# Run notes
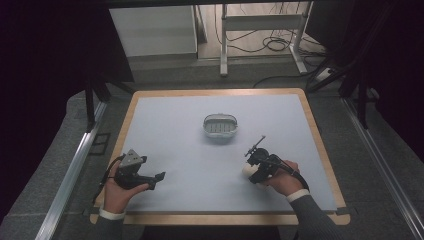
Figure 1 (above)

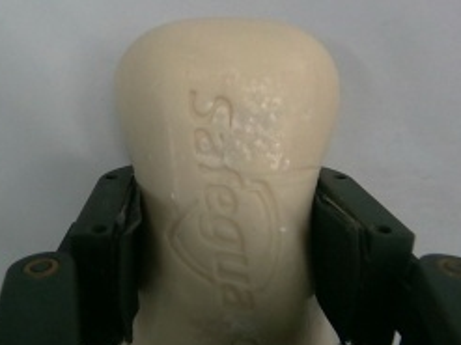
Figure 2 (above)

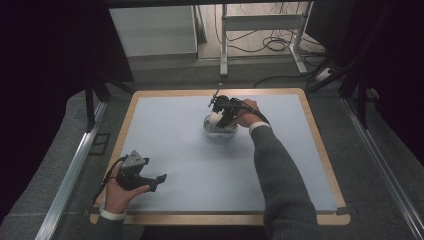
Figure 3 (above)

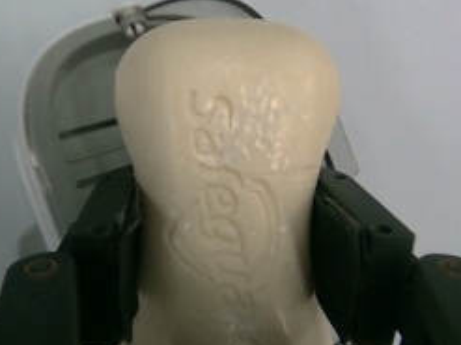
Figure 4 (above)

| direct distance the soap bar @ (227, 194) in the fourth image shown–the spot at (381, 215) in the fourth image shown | 1.1 in |
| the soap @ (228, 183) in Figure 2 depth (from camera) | 3.0 in |
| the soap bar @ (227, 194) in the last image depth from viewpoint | 3.1 in |
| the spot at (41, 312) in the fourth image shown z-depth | 2.2 in |
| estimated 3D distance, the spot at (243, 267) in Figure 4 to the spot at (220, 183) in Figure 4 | 0.7 in |
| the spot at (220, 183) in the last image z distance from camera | 3.1 in |
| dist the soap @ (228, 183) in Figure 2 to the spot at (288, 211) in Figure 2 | 0.5 in |
